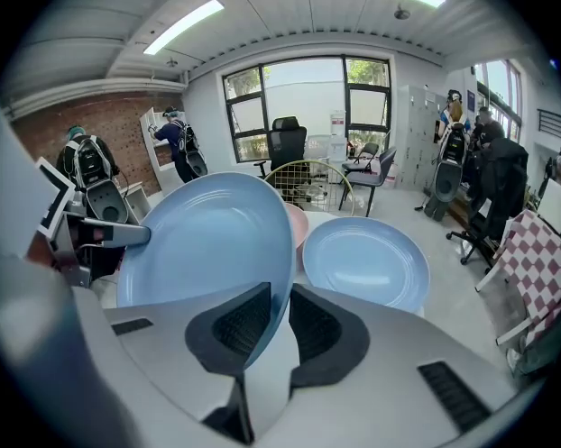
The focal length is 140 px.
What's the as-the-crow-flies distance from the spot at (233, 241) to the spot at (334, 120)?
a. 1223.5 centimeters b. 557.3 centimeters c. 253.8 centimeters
c

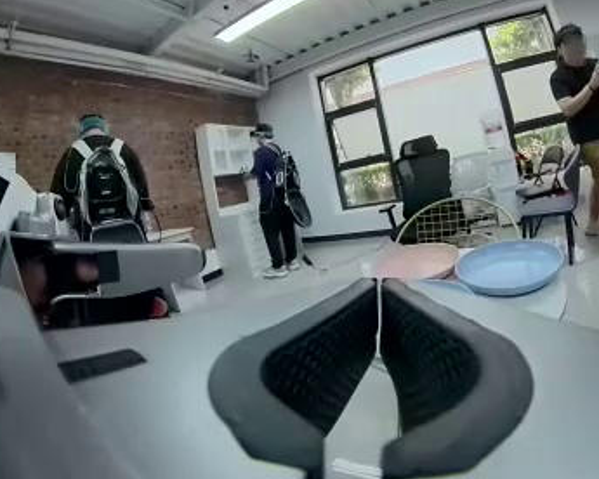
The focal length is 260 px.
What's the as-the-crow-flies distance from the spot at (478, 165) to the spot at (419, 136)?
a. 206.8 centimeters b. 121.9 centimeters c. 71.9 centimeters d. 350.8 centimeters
b

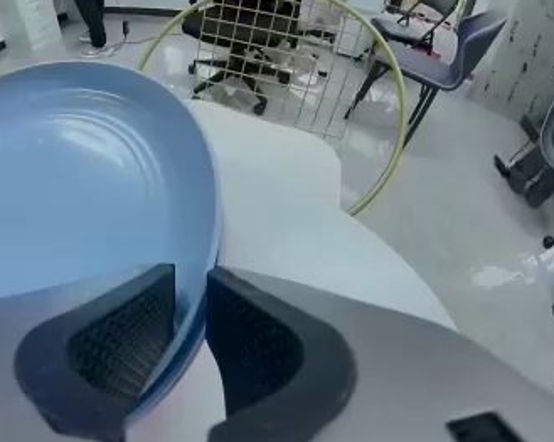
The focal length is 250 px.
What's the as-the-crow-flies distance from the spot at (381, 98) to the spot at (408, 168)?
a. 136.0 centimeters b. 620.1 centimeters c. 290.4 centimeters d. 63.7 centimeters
d

